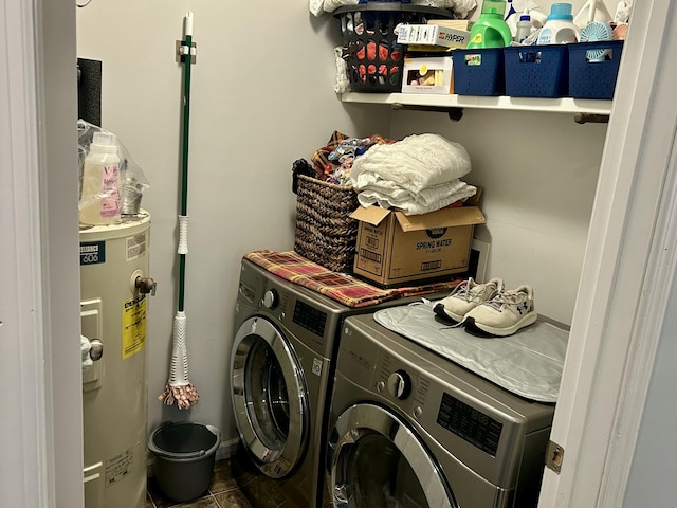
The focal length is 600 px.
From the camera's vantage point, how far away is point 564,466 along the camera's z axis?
37.1 inches

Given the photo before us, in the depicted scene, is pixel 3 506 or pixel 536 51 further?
pixel 536 51

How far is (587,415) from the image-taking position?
90 centimetres

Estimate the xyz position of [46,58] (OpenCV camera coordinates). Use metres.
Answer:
(-0.28, -0.18, 0.57)

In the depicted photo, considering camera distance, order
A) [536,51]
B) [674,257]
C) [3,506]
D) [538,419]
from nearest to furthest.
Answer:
1. [3,506]
2. [674,257]
3. [538,419]
4. [536,51]

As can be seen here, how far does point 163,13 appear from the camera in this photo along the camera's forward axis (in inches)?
78.3

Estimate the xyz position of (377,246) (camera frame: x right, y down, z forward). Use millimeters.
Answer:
(125, -26, 1946)

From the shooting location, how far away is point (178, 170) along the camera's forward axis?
215cm

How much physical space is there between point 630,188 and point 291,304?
1.26 meters

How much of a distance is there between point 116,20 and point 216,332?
1.18 meters

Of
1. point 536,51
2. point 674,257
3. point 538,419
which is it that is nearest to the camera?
point 674,257

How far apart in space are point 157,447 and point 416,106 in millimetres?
1604

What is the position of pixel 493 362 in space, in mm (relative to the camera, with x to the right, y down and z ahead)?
(372, 260, 1439)

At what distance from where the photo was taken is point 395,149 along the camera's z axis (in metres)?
1.93

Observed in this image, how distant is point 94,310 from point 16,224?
3.52ft

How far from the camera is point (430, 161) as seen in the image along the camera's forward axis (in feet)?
6.14

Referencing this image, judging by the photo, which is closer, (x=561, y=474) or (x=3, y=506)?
(x=3, y=506)

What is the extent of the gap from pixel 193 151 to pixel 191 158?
23mm

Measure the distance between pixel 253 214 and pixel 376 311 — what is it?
0.78m

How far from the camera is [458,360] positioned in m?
1.44

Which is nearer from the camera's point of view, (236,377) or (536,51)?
(536,51)

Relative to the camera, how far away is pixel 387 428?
146 cm

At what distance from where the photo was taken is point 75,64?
25.7 inches
